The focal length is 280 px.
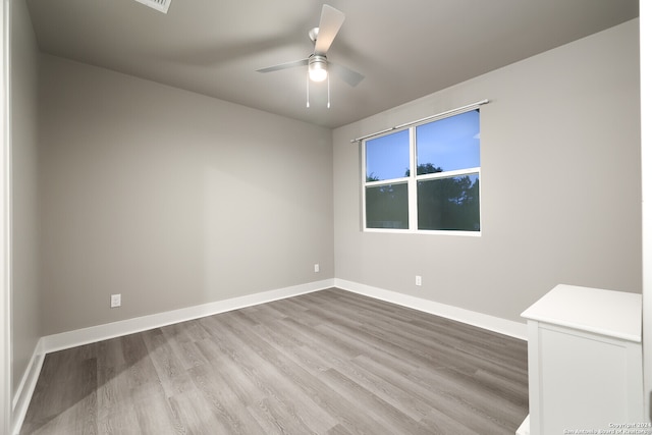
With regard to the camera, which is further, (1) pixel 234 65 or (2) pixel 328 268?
(2) pixel 328 268

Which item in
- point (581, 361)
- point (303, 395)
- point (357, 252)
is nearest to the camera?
point (581, 361)

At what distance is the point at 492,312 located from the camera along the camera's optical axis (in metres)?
2.86

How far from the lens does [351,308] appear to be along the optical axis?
141 inches

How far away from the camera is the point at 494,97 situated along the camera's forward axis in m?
2.85

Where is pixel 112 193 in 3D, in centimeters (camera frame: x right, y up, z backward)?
(-211, 24, -279)

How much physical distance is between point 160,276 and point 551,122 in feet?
13.5

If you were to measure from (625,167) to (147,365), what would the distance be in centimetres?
402

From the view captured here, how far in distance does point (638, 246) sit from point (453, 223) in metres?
1.42

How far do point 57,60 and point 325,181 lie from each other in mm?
3279

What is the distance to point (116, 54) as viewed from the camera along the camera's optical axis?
2.51m

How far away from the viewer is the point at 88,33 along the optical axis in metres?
2.21

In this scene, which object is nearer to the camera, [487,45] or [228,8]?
[228,8]

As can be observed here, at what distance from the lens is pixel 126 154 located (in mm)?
2875

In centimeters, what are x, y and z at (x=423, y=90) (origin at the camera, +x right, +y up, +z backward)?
(112, 147, -325)

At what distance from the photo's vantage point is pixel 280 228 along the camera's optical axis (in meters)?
4.05

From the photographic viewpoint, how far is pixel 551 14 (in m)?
2.05

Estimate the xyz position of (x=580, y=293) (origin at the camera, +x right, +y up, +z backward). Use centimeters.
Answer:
(139, -42, -155)

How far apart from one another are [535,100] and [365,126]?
6.95 ft

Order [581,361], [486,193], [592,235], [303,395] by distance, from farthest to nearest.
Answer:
[486,193]
[592,235]
[303,395]
[581,361]

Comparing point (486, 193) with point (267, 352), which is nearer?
point (267, 352)

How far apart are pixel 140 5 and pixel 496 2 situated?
245 cm

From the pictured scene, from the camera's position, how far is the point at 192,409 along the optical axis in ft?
5.66
